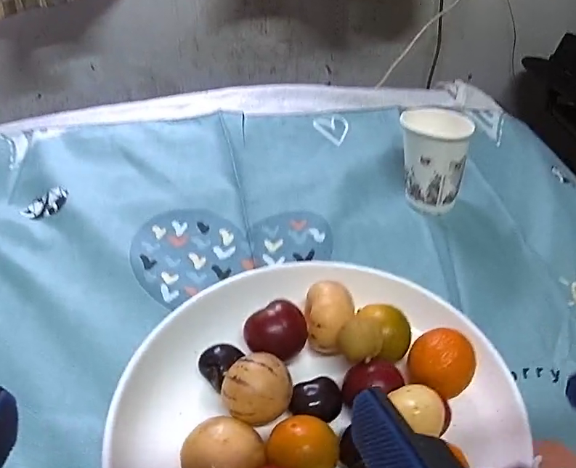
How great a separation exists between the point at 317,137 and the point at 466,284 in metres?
0.227

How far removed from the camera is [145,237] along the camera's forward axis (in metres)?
0.360

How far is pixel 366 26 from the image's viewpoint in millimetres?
995

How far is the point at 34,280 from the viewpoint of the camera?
309 millimetres

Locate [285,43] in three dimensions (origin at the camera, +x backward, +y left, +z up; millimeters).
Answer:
(-983, -10, 442)

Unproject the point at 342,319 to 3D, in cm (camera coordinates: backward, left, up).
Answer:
(-27.4, -3.5, -5.2)

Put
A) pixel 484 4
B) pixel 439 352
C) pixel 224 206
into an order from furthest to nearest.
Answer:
1. pixel 484 4
2. pixel 224 206
3. pixel 439 352

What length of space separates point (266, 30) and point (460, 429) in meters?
0.917

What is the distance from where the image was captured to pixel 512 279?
14.26 inches

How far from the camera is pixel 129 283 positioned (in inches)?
12.66

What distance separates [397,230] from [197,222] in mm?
177

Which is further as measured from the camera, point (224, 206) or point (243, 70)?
point (243, 70)

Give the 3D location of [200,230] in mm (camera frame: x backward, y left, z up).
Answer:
(-374, 74, 3)

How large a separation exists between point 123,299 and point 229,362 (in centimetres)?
10.7

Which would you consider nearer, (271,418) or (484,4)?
(271,418)

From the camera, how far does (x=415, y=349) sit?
0.265 meters

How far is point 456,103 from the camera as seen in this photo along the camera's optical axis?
1.881 ft

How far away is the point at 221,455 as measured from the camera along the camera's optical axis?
0.204 metres

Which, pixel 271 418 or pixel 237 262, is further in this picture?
pixel 237 262

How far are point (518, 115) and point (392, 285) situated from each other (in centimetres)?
119.8

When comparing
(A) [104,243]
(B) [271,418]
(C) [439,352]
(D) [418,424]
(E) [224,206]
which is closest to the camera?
(D) [418,424]

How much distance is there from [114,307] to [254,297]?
0.341ft

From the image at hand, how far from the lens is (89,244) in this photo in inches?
13.55
